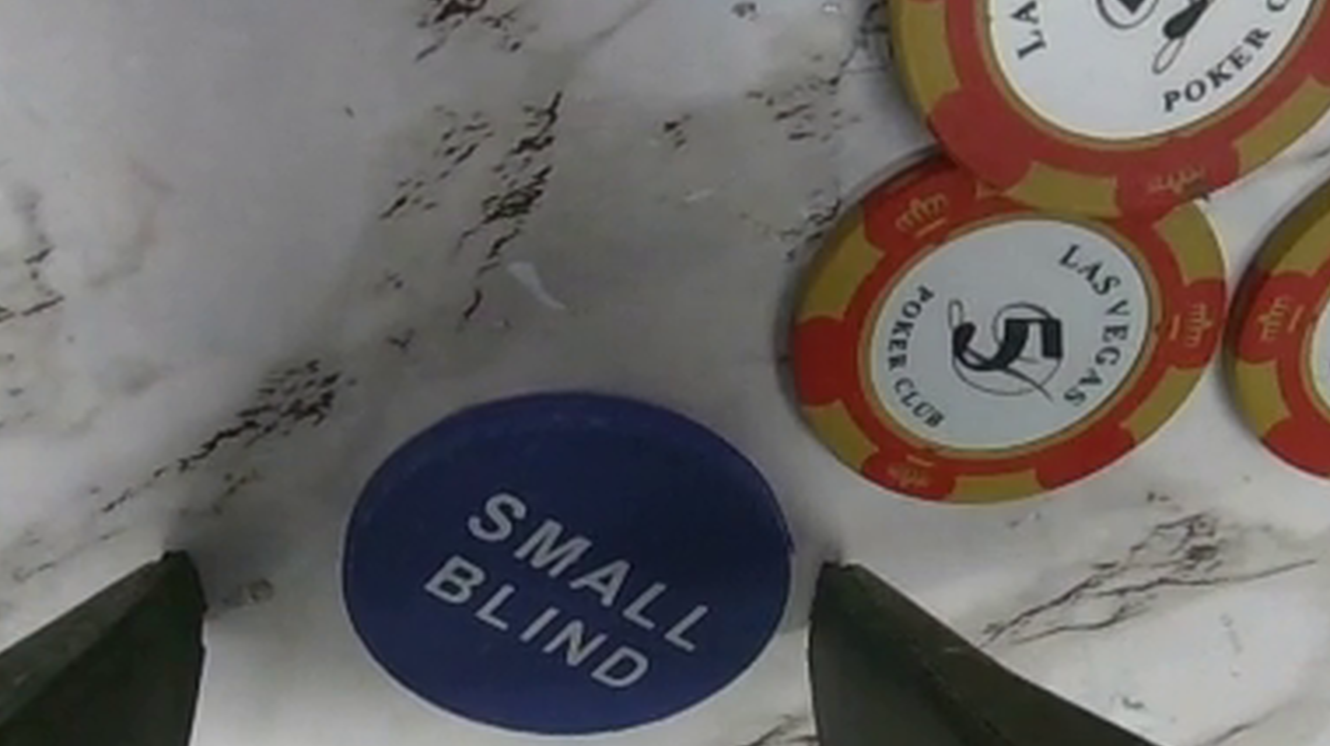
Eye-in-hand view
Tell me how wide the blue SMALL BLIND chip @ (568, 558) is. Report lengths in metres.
0.047
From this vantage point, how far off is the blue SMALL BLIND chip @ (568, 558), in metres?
0.145
